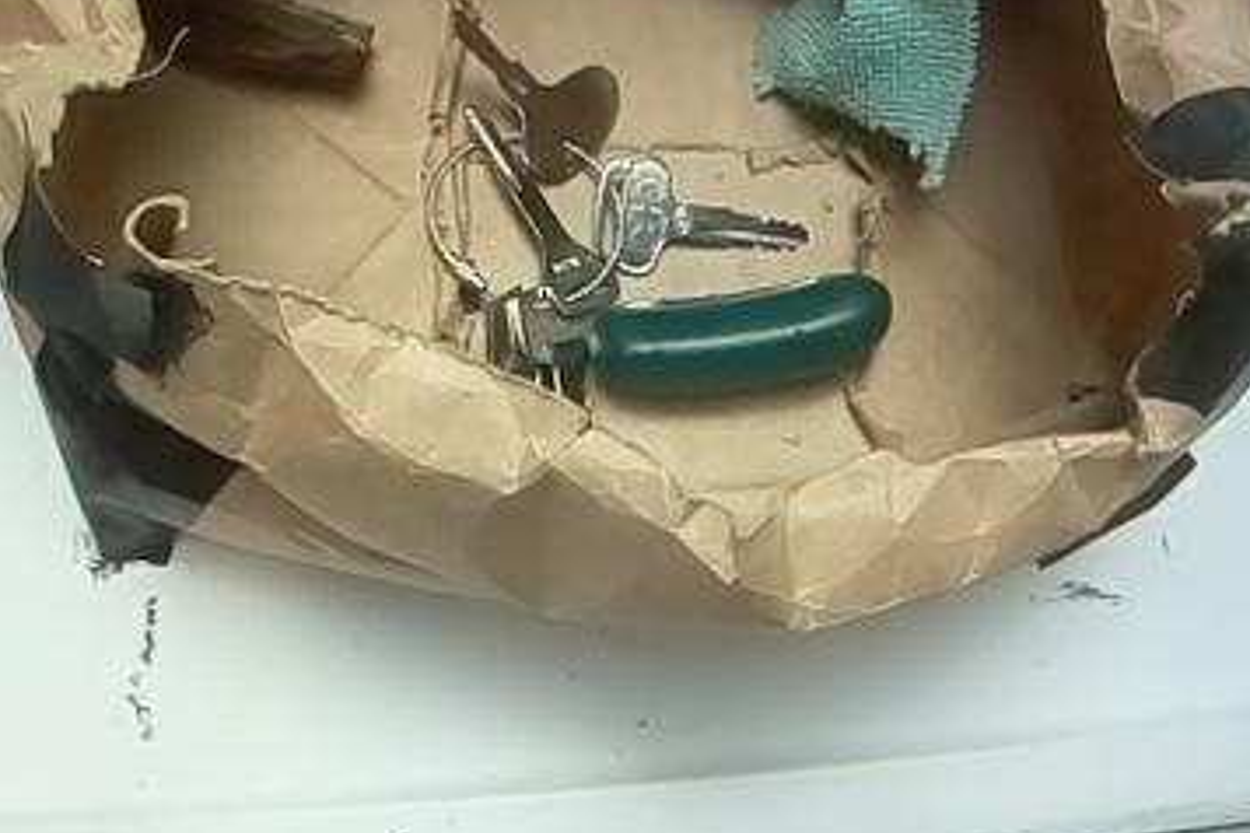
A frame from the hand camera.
Question: Grasp planning: width of the dark green key fob?
Answer: It measures about 24 mm.

Question: Tell which is farther away: the wood chip or the crumpled brown paper bowl.
Answer: Farther: the wood chip

Question: How far do you reckon the dark green key fob seen at (737, 337) is from the crumpled brown paper bowl seen at (484, 488)?
Answer: That's roughly 123 mm.

Question: Estimate the physical length of the dark green key fob from the picture.
Answer: I'd guess 72 mm.

Question: Find the distance between the white tabletop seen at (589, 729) and the camera.
Answer: About 293 mm.

Question: What's the camera's distance to the dark green key fob?
Answer: Approximately 280 mm.

